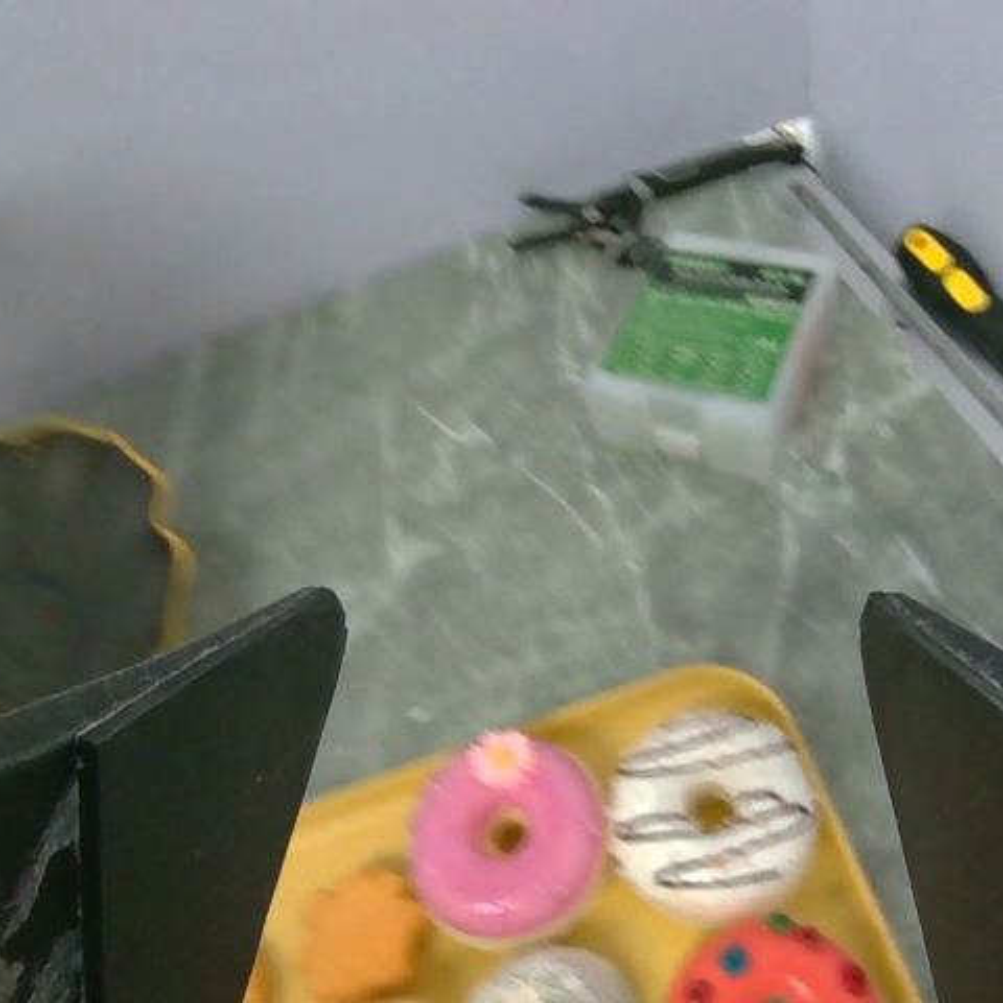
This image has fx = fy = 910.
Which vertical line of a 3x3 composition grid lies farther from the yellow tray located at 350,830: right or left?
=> right
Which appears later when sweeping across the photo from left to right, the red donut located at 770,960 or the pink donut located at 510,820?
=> the red donut
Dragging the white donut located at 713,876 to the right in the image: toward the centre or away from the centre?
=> away from the centre
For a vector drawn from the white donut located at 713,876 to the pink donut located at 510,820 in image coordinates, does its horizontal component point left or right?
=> left
